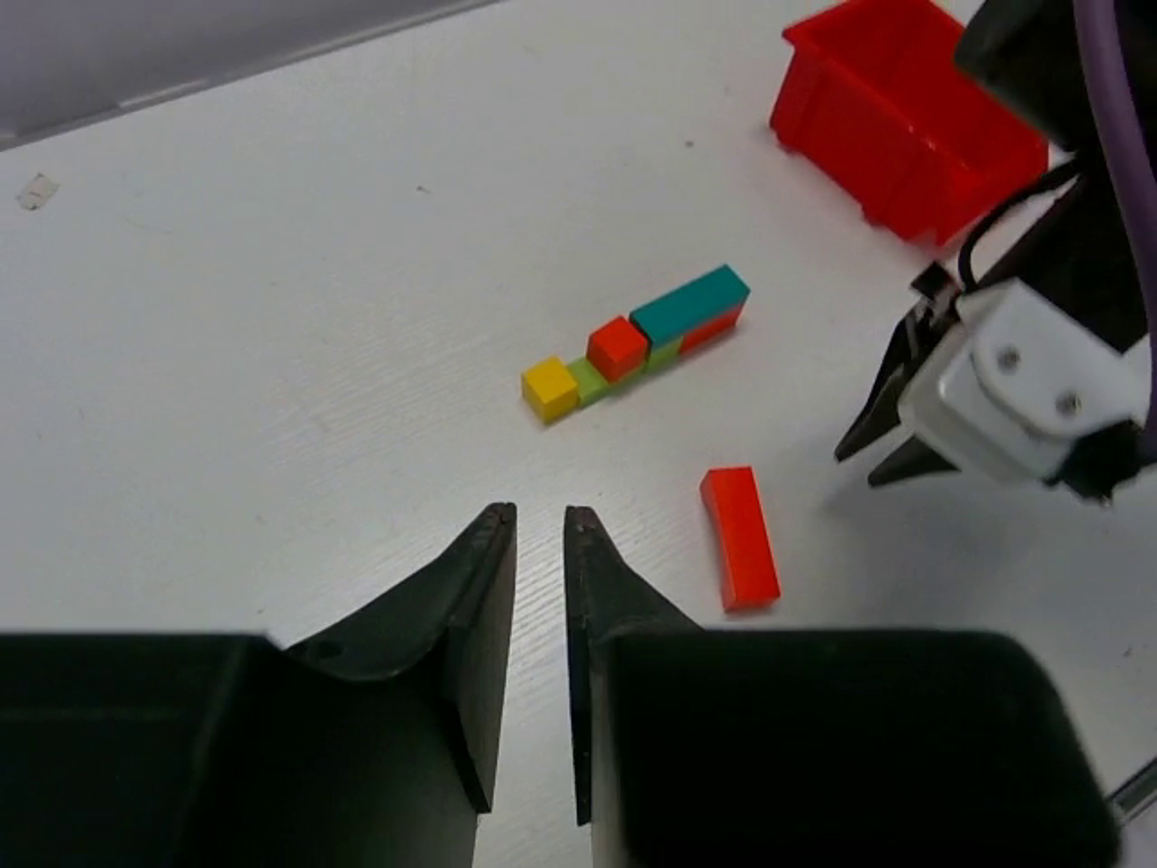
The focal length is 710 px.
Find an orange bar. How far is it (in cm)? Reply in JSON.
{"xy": [729, 489], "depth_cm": 39.4}
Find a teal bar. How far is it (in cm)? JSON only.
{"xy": [709, 297], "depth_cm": 43.4}
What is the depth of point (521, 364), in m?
0.449
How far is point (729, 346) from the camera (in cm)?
46.4
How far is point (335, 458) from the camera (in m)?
0.415
